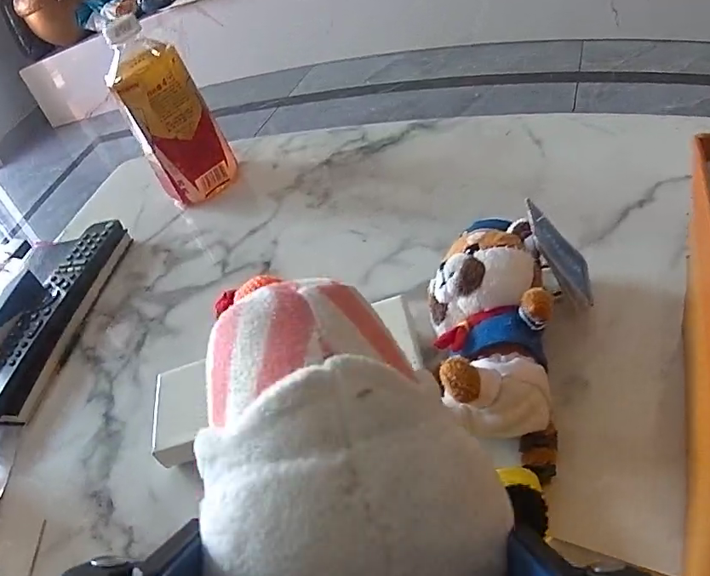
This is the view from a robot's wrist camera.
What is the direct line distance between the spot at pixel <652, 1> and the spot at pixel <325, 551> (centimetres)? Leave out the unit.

162.0

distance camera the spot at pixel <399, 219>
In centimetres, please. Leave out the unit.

45.0

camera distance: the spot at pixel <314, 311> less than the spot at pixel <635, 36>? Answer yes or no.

Yes

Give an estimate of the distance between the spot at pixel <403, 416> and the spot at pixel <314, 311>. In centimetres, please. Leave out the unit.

2.8

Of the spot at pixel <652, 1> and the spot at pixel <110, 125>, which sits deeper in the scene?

spot at pixel <110, 125>

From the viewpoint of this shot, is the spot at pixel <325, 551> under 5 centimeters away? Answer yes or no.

No

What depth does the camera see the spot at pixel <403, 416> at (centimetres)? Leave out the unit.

11.5

